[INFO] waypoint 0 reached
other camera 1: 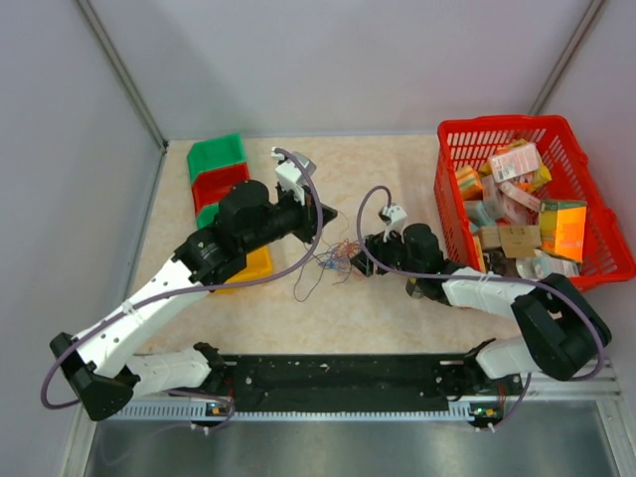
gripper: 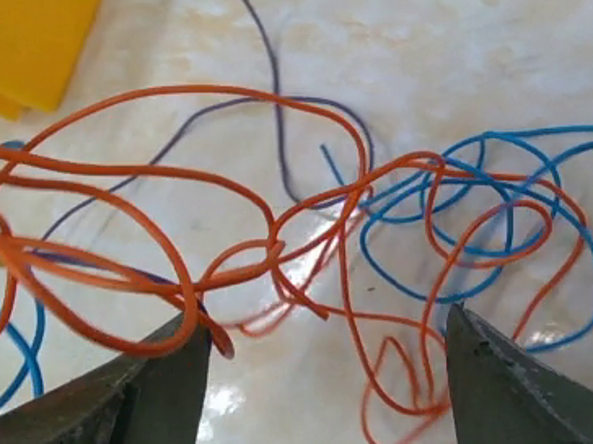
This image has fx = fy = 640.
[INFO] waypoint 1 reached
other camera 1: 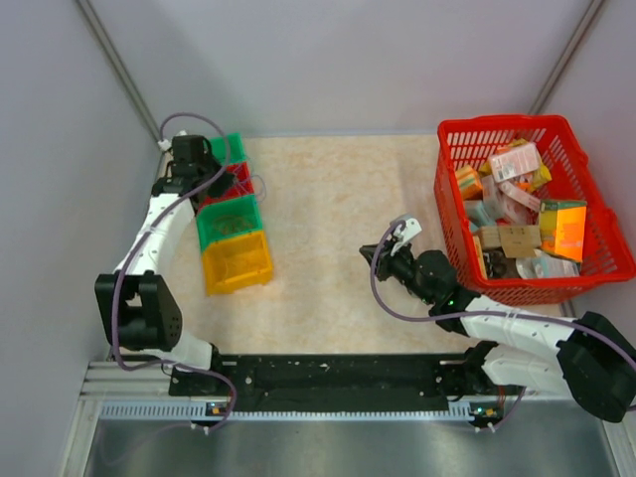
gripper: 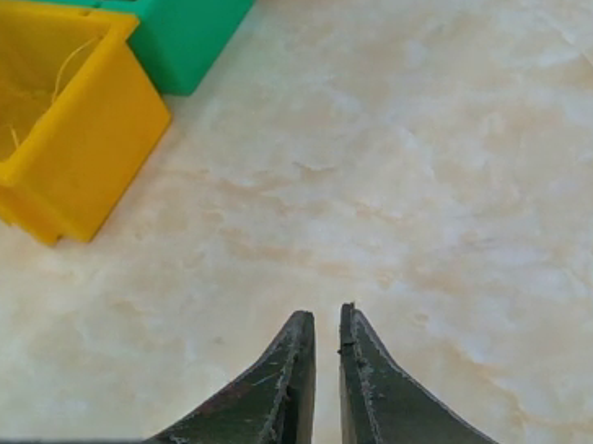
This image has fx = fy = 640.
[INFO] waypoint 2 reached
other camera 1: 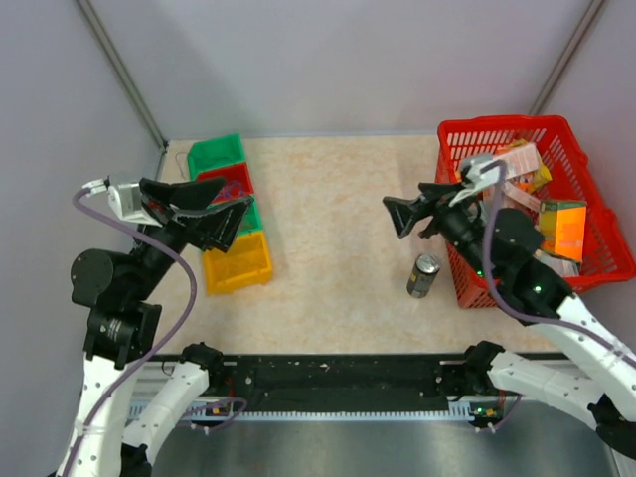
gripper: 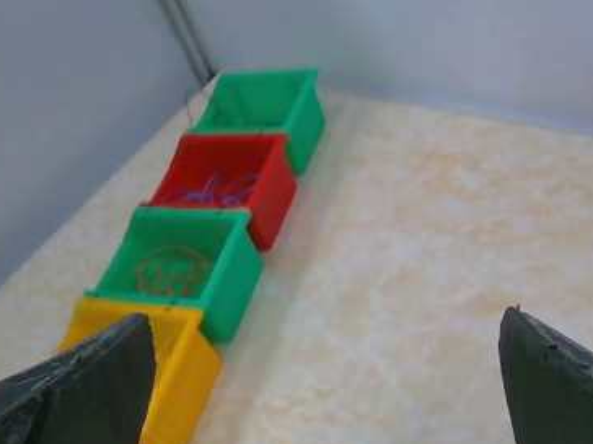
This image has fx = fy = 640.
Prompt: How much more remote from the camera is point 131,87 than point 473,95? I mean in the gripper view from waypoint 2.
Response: 18.1 centimeters

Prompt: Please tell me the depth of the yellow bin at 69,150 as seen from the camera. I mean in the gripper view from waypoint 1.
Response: 34.9 centimeters

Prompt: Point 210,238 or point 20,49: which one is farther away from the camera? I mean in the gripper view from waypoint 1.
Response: point 20,49

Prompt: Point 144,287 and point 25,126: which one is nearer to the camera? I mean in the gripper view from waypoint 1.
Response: point 144,287

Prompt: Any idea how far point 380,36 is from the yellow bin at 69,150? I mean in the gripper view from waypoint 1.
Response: 21.0 centimeters

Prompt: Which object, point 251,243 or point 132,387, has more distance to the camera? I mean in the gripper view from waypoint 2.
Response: point 251,243

